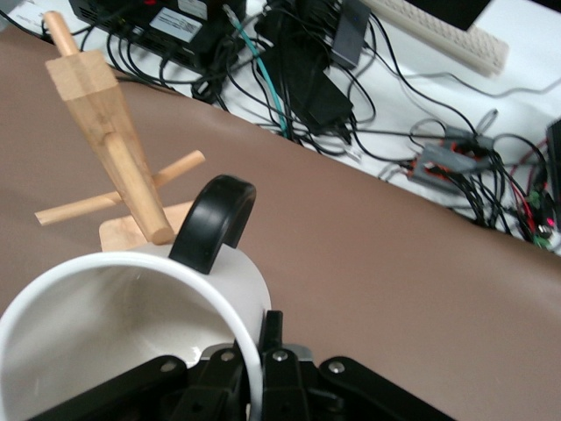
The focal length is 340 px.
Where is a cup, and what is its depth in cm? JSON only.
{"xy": [102, 313], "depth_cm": 16.8}
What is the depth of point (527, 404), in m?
0.475
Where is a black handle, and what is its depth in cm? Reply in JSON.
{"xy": [216, 218], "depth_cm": 12.3}
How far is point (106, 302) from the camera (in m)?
0.168
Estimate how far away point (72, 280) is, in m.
0.127
